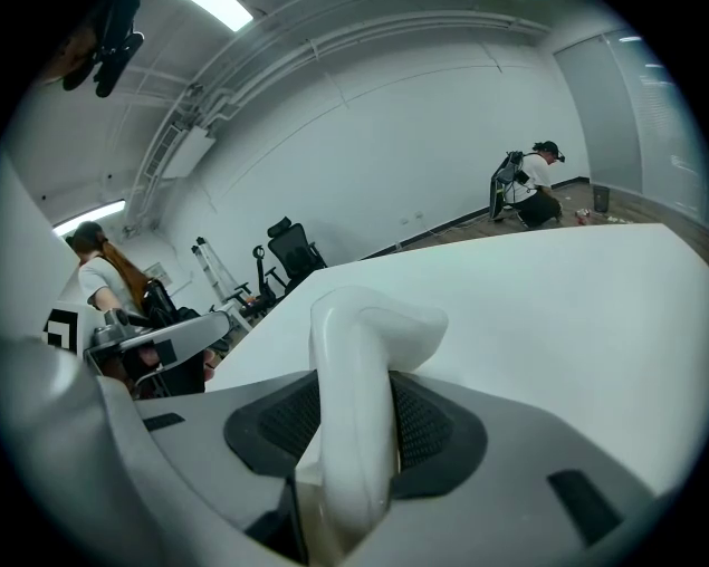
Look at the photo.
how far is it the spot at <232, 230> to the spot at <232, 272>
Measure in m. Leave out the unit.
0.827
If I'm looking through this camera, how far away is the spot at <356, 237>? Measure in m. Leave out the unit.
2.421
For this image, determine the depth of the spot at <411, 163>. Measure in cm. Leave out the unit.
185.5
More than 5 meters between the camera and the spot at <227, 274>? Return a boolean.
false
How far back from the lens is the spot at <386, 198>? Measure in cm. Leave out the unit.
211.1
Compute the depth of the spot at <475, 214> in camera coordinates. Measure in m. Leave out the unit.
2.066
